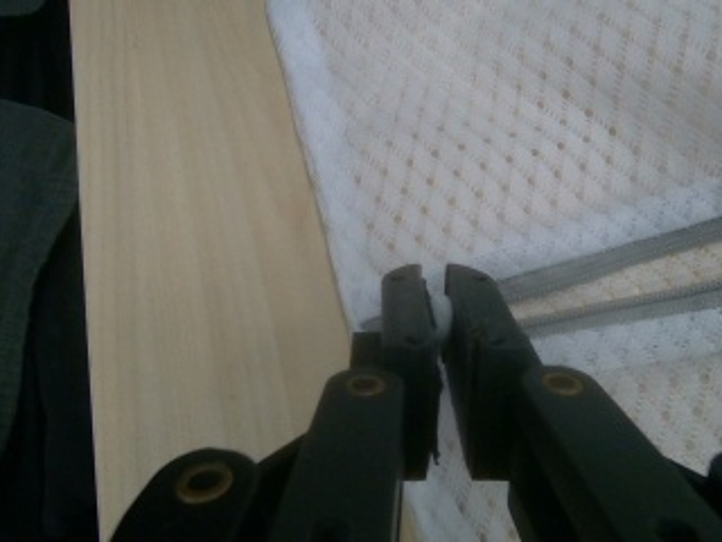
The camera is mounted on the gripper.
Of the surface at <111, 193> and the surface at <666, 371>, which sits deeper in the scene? the surface at <111, 193>
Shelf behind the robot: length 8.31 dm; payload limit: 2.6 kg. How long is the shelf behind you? The shelf behind me is 8.31 dm long.
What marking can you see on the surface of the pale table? Faint wood grain
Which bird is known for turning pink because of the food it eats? The flamingo
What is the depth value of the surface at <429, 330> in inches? ~3.0 in
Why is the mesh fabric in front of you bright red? It isn't red; the mesh fabric is white.
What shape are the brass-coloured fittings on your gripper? They are round, like small rings.
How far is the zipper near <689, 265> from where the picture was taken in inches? ~4.4 in
